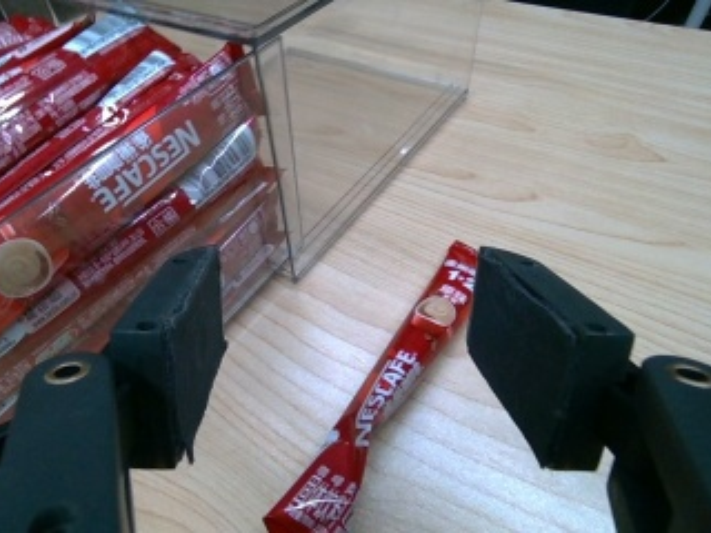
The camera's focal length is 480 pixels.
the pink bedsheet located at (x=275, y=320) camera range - Pink bedsheet not visible.
